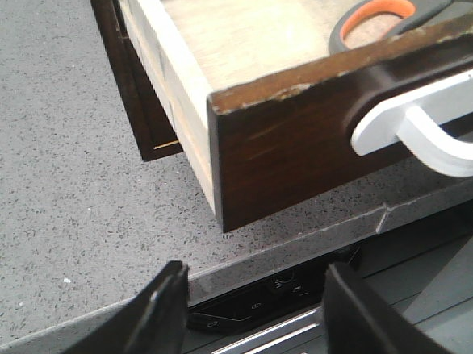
Give the up/down error between the gripper's forward axis and the drawer at pixel (264, 110), measured in the wrist camera view.
up by 4.7 cm
Tell me the distance from the viewpoint to the scissors.
24.1 cm
what is distance of the drawer at pixel (264, 110) to the camera
12.8 cm
As viewed from the wrist camera, by how much is the scissors above or below the gripper's line?
up by 7.9 cm
Must the jaws be moved left so they line up with the scissors?
no
